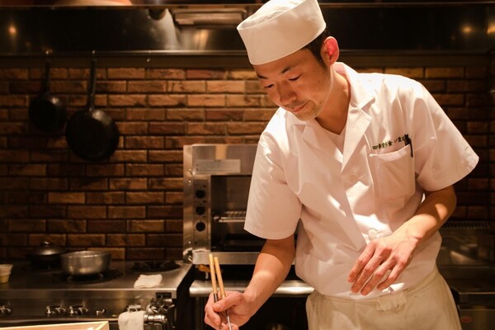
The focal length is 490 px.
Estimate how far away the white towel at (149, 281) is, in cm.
242.8
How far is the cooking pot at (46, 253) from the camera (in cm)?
283.2
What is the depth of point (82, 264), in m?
2.541
